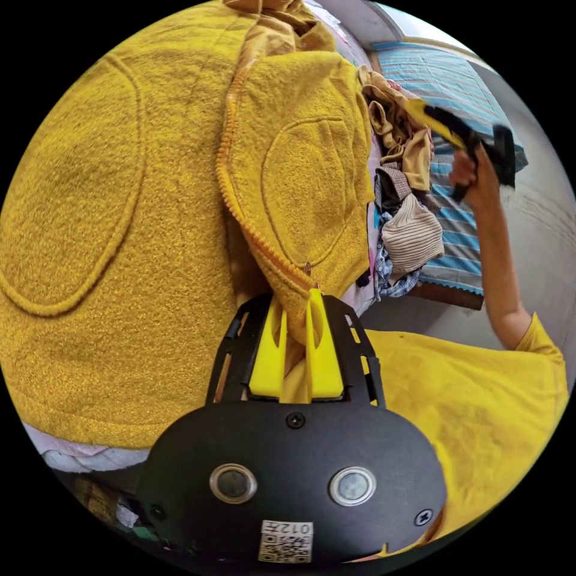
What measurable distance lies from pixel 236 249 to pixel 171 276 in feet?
0.20

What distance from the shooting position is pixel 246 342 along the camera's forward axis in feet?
0.26

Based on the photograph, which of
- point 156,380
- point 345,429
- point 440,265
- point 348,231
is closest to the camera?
point 345,429

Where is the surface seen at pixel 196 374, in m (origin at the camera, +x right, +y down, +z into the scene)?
(-0.089, 0.077, 0.134)

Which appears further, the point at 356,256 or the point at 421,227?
the point at 421,227

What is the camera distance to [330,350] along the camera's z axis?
7.8cm

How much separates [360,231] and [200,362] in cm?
32.5

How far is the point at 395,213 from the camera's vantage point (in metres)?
0.52

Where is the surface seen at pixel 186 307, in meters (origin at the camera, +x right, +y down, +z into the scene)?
(-0.084, 0.012, 0.120)

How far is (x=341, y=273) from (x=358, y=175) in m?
0.19

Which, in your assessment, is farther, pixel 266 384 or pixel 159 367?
pixel 159 367

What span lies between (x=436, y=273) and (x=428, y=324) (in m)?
0.87

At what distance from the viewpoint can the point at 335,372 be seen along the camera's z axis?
0.07 meters

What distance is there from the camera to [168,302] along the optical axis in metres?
0.11

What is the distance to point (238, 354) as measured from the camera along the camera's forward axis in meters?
0.07

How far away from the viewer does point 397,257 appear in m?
0.56

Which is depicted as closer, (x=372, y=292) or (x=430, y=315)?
(x=372, y=292)

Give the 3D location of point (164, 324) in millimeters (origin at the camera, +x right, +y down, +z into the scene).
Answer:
(-98, 25, 109)

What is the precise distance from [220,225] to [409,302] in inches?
71.74

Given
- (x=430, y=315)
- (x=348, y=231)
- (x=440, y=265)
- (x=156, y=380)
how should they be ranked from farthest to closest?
(x=430, y=315)
(x=440, y=265)
(x=348, y=231)
(x=156, y=380)

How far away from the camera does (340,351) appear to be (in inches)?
3.02

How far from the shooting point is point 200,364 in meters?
0.14

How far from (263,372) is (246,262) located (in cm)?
11.0
